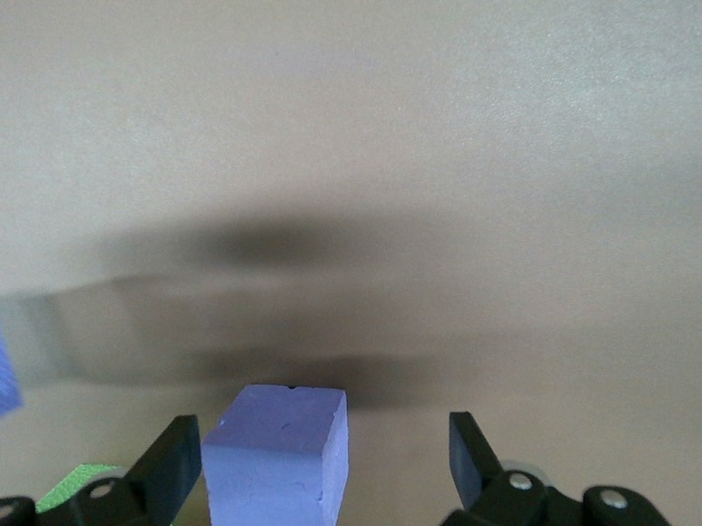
**Question:** From the wrist camera view, how far is the blue block at (x=276, y=449) from the fingertips (metres)? Digits only.
**Answer:** 0.047

